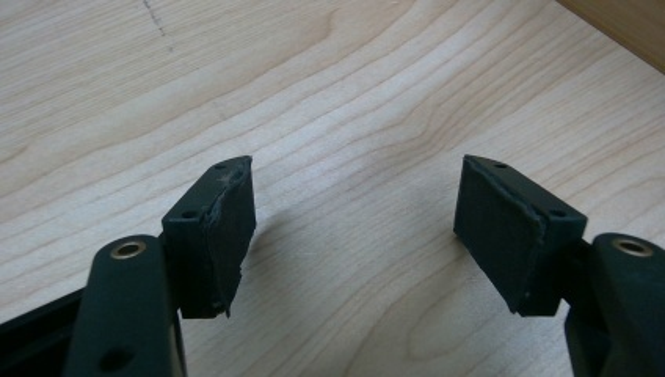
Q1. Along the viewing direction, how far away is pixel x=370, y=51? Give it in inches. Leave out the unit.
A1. 5.6

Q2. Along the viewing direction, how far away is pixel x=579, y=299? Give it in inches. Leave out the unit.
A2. 2.5

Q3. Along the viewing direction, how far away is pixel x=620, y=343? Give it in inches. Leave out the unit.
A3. 1.9

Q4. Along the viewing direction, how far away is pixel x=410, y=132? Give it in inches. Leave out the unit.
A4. 4.9

